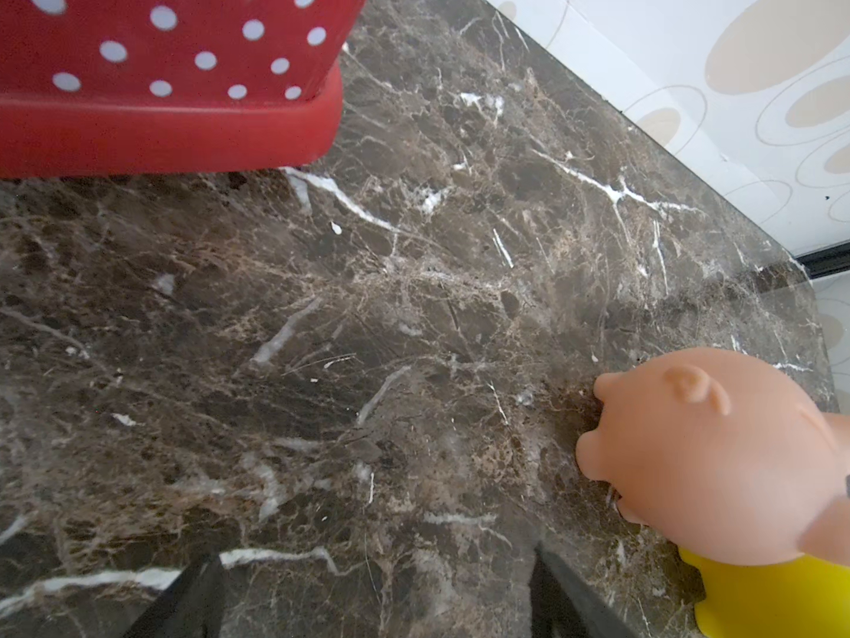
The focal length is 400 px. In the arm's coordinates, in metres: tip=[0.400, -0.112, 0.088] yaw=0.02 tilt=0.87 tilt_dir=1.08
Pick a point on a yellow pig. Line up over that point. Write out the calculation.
Yellow pig: pixel (820, 616)
Where the gripper would land: (280, 531)
Offset right in the picture ≈ 0.293 m
Offset up in the picture ≈ -0.055 m
Picture right, in the arm's axes = (cos(yaw), sin(yaw)) = (cos(0.02), sin(0.02)) = (1.000, 0.020)
Picture up, in the arm's axes = (-sin(yaw), cos(yaw)) = (-0.020, 1.000)
Move = offset right * picture right + offset up * picture up = 0.293 * (1.000, 0.020) + (-0.055) * (-0.020, 1.000) = (0.294, -0.049) m
New position = tip + move = (0.400, -0.112) + (0.294, -0.049) = (0.694, -0.161) m
Length of the move = sqrt(0.294^2 + (-0.049)^2) = 0.298 m
Lined up already (within 0.02 m)? 0.298 >= 0.02, so no
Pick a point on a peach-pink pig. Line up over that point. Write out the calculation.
Peach-pink pig: pixel (722, 451)
Where the gripper would land: (280, 531)
Offset right in the picture ≈ 0.191 m
Offset up in the picture ≈ 0.029 m
Picture right, in the arm's axes = (cos(yaw), sin(yaw)) = (cos(0.02), sin(0.02)) = (1.000, 0.020)
Picture up, in the arm's axes = (-sin(yaw), cos(yaw)) = (-0.020, 1.000)
Move = offset right * picture right + offset up * picture up = 0.191 * (1.000, 0.020) + 0.029 * (-0.020, 1.000) = (0.190, 0.033) m
New position = tip + move = (0.400, -0.112) + (0.190, 0.033) = (0.590, -0.079) m
Length of the move = sqrt(0.190^2 + 0.033^2) = 0.193 m
Lined up already (within 0.02 m)? 0.193 >= 0.02, so no
